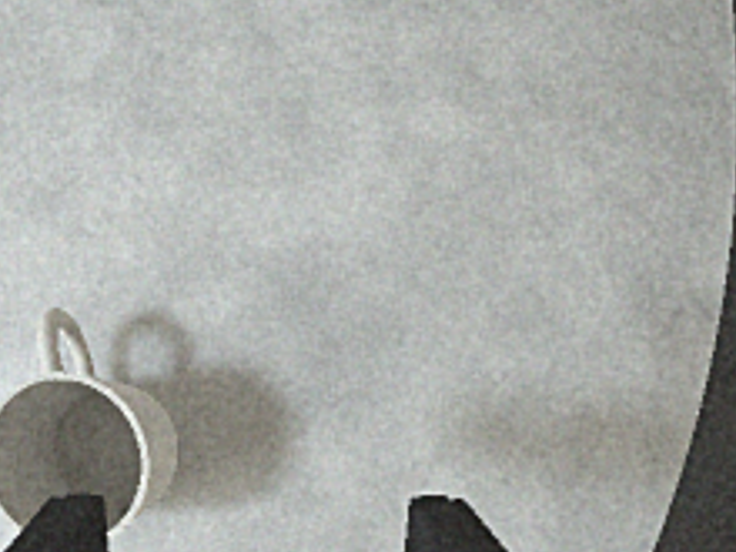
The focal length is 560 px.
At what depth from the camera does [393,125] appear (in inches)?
14.55

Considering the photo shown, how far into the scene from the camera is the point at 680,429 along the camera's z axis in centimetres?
36.4

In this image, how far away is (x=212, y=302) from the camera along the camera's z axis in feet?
1.045

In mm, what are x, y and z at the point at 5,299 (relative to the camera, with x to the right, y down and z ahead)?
(-219, 12, 292)

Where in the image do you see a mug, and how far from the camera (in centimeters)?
(75, 436), 28.0 centimeters

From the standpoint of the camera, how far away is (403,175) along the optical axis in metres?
0.362

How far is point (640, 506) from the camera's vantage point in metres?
0.345

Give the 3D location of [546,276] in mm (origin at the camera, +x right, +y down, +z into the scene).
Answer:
(120, -1, 366)

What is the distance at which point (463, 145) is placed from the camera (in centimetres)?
37.7

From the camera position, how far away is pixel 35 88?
12.90 inches

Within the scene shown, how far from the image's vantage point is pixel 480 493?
12.76 inches
